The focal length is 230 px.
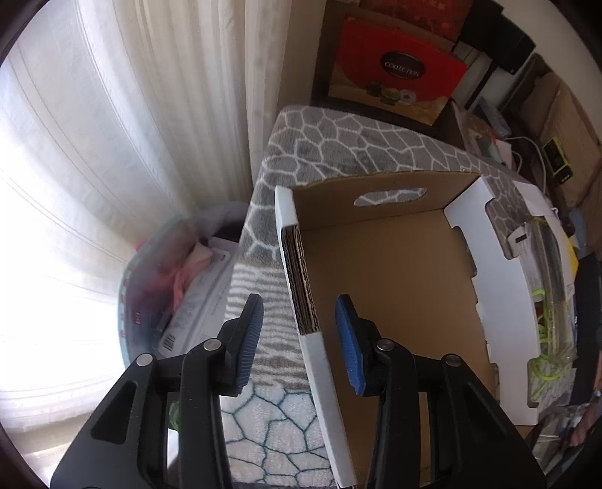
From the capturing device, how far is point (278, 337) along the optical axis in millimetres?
153

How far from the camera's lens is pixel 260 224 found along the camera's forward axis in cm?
18.4

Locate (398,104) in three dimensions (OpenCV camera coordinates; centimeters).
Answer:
(26.6, -36.4, 49.7)

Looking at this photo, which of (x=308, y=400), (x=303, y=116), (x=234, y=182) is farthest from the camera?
(x=234, y=182)

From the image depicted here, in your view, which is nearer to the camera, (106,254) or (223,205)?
(106,254)

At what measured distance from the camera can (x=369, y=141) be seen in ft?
0.746

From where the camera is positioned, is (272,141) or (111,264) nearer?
(272,141)

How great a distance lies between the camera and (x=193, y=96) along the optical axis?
0.205 meters

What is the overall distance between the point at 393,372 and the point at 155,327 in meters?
0.458

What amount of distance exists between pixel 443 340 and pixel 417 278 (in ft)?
0.199

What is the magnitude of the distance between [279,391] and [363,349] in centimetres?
10.1

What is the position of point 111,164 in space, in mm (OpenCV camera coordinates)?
(-199, -81, 175)

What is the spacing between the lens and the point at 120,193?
219mm

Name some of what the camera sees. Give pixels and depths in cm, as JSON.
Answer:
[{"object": "cardboard box", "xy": [384, 271], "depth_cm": 17.0}, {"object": "grey patterned blanket", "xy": [339, 147], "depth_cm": 22.0}, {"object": "curtain", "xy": [113, 151], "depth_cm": 16.3}]

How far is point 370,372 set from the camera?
0.065m

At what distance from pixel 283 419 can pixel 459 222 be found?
22.2cm

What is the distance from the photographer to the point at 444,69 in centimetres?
35.0

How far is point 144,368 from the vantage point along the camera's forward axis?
0.056 metres
